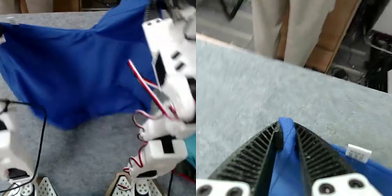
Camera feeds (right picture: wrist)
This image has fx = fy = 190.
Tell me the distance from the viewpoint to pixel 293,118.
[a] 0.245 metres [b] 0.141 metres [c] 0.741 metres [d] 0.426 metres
d
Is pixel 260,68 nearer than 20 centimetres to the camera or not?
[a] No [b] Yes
a
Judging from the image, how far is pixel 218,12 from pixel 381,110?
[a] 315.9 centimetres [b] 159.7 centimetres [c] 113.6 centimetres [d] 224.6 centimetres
b
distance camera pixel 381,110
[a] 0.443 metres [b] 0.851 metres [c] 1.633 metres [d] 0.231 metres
a
